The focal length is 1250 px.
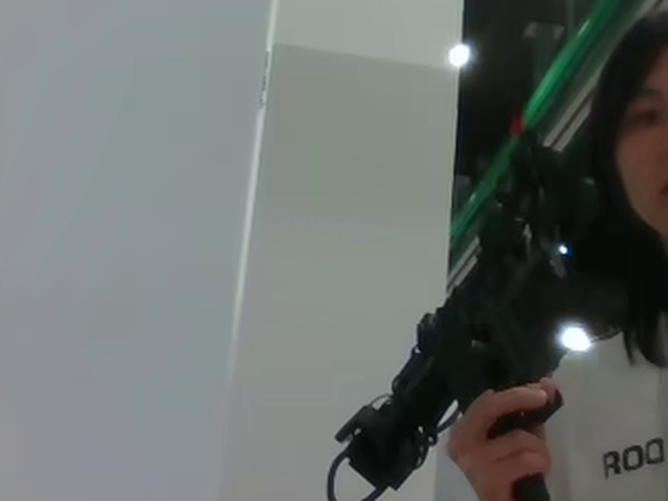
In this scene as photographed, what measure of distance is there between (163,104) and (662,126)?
19.30 inches

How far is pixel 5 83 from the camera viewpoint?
86.7 centimetres

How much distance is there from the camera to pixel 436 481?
79.00 inches

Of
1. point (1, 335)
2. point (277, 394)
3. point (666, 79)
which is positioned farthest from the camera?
point (277, 394)

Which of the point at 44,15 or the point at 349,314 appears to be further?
the point at 349,314

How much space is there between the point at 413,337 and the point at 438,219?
20.0 centimetres

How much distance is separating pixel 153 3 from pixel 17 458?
334mm

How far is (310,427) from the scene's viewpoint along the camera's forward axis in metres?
1.866

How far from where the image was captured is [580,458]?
1160mm

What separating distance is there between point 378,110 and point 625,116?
89.2 cm

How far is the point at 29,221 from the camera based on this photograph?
0.843 meters

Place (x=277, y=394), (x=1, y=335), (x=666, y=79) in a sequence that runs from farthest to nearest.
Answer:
(x=277, y=394)
(x=666, y=79)
(x=1, y=335)

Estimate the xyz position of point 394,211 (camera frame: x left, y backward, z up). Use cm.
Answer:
(-9.7, -199.0, 6.2)

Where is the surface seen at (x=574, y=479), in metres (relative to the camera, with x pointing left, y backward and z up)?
(-0.221, -1.161, -0.210)

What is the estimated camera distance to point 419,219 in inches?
78.53

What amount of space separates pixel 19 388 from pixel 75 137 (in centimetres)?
17.5

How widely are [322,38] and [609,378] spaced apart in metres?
1.044

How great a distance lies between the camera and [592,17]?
399.5 centimetres

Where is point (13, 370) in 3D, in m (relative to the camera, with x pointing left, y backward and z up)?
(0.203, -0.813, -0.075)

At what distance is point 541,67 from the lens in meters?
5.541

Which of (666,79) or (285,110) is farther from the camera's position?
(285,110)

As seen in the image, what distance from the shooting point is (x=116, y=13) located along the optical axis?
0.900 metres

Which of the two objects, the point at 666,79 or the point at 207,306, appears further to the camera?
the point at 666,79
